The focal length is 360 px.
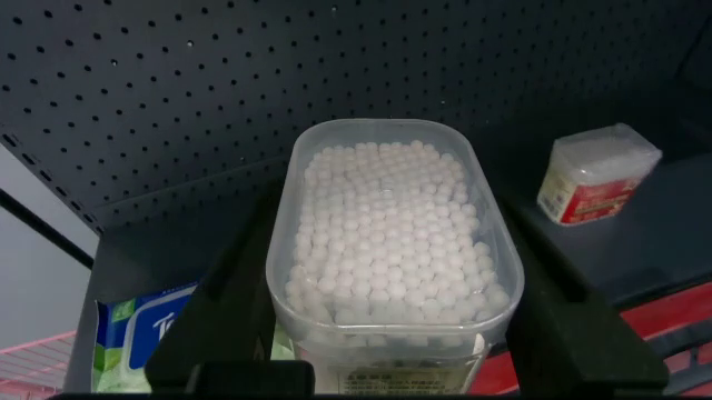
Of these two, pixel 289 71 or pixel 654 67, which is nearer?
pixel 289 71

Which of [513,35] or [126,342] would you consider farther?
[513,35]

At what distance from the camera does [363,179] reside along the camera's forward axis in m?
0.12

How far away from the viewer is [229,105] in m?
0.41

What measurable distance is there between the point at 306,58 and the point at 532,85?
0.31 metres

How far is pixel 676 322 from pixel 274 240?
0.41 metres

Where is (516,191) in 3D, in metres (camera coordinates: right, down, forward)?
(0.194, -0.015, 0.438)

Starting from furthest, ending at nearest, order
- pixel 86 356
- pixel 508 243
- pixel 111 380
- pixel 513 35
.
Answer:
pixel 513 35 → pixel 86 356 → pixel 111 380 → pixel 508 243

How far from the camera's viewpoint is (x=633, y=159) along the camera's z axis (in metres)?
0.35

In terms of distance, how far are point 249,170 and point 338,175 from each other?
1.245 feet

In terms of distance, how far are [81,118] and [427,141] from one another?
0.40 meters

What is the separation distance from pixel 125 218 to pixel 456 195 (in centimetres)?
49.1

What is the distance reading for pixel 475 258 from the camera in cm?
9.8

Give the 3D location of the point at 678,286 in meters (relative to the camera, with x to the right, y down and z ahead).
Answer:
(0.304, 0.077, 0.343)

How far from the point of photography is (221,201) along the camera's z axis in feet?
1.62

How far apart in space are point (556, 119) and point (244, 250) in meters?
0.55

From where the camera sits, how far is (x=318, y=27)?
0.38 metres

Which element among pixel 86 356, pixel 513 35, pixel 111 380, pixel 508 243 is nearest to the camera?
pixel 508 243

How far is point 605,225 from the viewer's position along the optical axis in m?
0.39

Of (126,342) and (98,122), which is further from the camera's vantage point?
(98,122)

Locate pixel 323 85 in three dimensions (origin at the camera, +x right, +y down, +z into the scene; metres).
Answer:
(-0.036, -0.139, 0.425)

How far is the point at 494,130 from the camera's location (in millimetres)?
522

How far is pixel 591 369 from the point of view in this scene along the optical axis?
0.217ft
